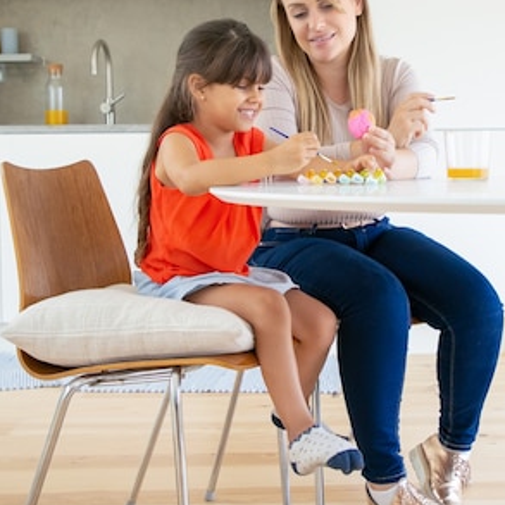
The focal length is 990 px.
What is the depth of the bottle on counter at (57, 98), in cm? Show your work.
Endpoints: (56, 62), (56, 125)
Physical size ≈ 24.8 cm
Size in the image = 125 - 62 = 63 px
Distance from the camera = focal length * physical size / size in the image = 990 * 24.8 / 63 = 389.7 cm
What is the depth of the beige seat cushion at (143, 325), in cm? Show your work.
Endpoints: (2, 336), (240, 317)
Physical size ≈ 36.0 cm
Size in the image = sqrt((240 - 2)^2 + (336 - 317)^2) = 239 px
Distance from the camera = focal length * physical size / size in the image = 990 * 36.0 / 239 = 149.1 cm
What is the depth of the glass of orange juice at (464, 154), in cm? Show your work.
Endpoints: (467, 128), (467, 180)
Physical size ≈ 8.8 cm
Size in the image = 180 - 128 = 52 px
Distance from the camera = focal length * physical size / size in the image = 990 * 8.8 / 52 = 167.5 cm
